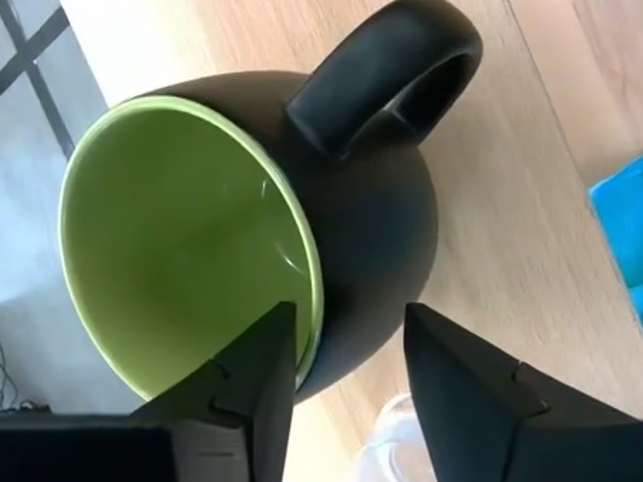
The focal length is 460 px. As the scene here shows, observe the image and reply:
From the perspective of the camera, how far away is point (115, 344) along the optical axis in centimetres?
13.6

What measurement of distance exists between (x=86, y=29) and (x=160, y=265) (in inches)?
6.52

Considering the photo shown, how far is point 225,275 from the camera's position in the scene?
6.41 inches

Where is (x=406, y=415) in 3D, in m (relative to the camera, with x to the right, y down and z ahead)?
(0.038, 0.079, 0.208)

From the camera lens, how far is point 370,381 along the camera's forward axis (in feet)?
0.73

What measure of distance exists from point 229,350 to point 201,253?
0.292 feet

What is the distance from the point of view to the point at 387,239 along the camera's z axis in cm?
11.7

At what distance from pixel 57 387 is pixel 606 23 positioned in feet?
7.60

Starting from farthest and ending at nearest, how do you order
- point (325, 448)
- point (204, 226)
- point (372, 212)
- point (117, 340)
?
point (325, 448)
point (204, 226)
point (117, 340)
point (372, 212)

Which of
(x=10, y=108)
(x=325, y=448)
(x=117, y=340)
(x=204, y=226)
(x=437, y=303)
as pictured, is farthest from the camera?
(x=10, y=108)

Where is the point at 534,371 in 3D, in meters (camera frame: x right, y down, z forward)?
(0.033, 0.021, 0.072)

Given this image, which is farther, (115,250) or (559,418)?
(115,250)

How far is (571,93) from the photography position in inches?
11.51

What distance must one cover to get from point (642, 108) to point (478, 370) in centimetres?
28.8

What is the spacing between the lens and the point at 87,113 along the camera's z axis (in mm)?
1565

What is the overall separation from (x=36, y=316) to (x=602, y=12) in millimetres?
2224

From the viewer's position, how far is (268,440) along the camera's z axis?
0.223 ft

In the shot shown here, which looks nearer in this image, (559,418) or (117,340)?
(559,418)

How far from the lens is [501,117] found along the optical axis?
0.565 feet

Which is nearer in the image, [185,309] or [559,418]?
[559,418]

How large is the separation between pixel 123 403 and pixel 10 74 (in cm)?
132.1

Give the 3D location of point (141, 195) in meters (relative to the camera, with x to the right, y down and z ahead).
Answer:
(-0.055, -0.014, 0.140)

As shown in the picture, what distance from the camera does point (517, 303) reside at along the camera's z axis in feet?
0.61
